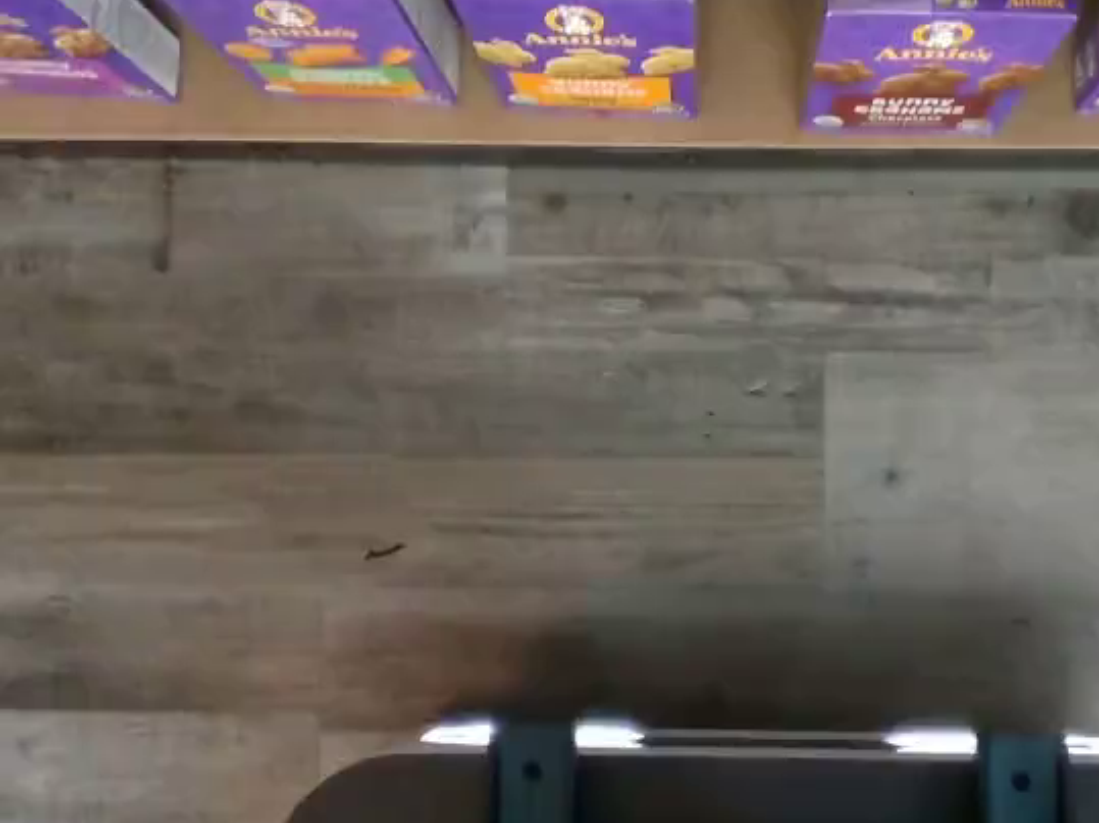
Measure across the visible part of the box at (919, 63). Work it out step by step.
Physical span ≈ 13.7 cm
Edge pixels: (814, 63), (1044, 63)
Span in the image = 1044 - 814 = 230 px
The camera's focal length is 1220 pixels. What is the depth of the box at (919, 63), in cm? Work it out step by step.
Depth = focal length × physical span / span in the image = 1220 × 13.7 / 230 = 72.7 cm
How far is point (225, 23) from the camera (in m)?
0.759
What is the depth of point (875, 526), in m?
0.944
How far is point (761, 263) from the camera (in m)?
0.951
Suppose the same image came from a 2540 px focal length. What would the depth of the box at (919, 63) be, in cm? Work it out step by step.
Depth = focal length × physical span / span in the image = 2540 × 13.7 / 230 = 151.3 cm
